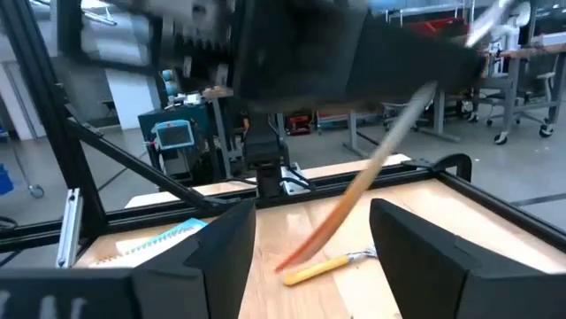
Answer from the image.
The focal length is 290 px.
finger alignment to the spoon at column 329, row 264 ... right by 5.2 cm, down by 21.9 cm
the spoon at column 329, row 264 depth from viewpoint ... 39.6 cm
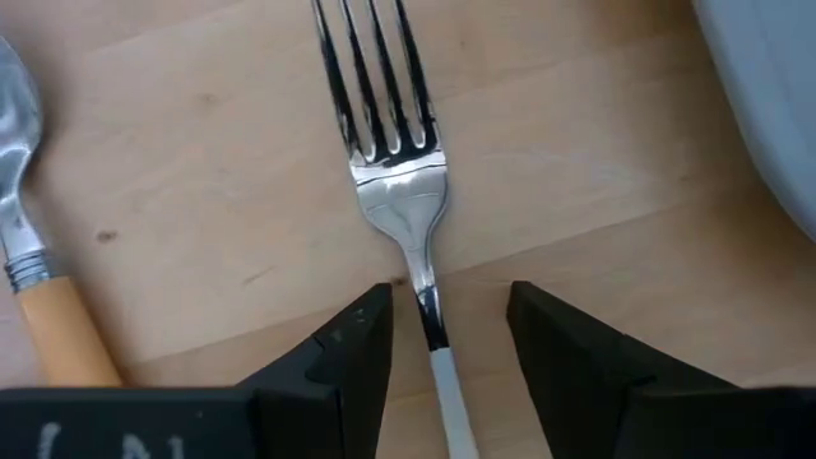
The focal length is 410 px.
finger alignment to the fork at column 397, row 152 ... left by 1.4 cm, up by 3.8 cm
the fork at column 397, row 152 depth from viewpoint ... 10.9 cm
